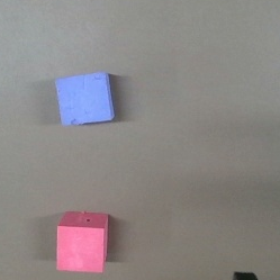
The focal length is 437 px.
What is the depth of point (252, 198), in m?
0.599
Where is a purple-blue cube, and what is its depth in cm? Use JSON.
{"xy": [85, 98], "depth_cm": 52.9}
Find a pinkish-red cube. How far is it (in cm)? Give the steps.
Pixel: (81, 243)
Endpoints: (82, 211), (82, 271)
Apparent size = 271 - 211 = 60 px
Physical size ≈ 7.9 cm
Depth = focal length · physical size / apparent size = 437 · 7.9 / 60 = 57.5 cm
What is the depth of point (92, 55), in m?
0.582
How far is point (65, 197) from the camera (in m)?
0.605
